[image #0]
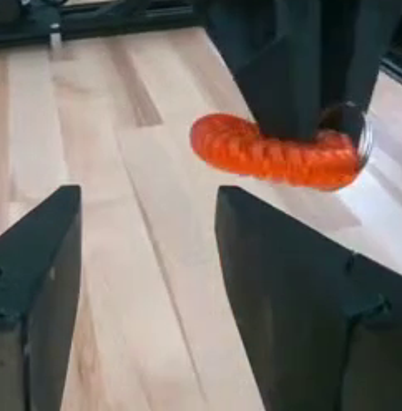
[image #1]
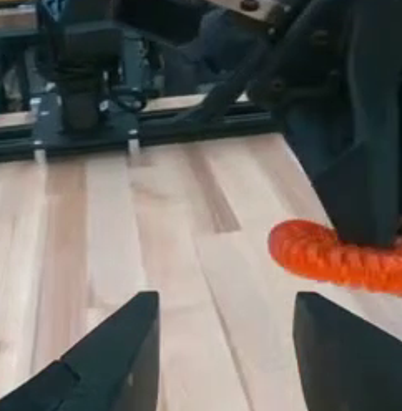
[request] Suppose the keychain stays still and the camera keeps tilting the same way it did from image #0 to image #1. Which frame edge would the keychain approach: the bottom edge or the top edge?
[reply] the bottom edge
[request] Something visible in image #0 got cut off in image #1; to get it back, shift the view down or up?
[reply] down
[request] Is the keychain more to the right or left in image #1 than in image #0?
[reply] right
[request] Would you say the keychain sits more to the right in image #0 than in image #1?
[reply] no
